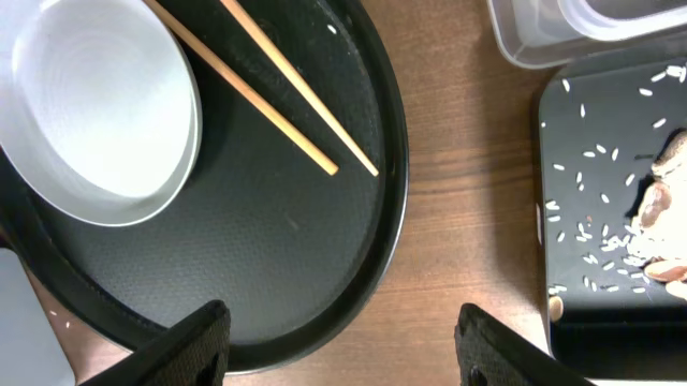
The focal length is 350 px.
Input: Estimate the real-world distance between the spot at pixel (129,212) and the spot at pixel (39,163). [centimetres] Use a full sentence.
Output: Measured in 3D, the distance from the spot at pixel (129,212) to the spot at pixel (39,163) is 9.1 cm.
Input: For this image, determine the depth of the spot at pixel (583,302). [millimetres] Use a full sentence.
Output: The spot at pixel (583,302) is at a depth of 235 mm.
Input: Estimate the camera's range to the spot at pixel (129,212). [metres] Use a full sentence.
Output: The camera is separated from the spot at pixel (129,212) by 0.285 m.
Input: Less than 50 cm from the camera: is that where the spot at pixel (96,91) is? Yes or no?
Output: yes
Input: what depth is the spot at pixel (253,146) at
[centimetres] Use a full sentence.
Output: The depth of the spot at pixel (253,146) is 25.9 cm.
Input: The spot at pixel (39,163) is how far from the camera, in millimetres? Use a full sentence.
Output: Relative to the camera, the spot at pixel (39,163) sits at a depth of 291 mm.
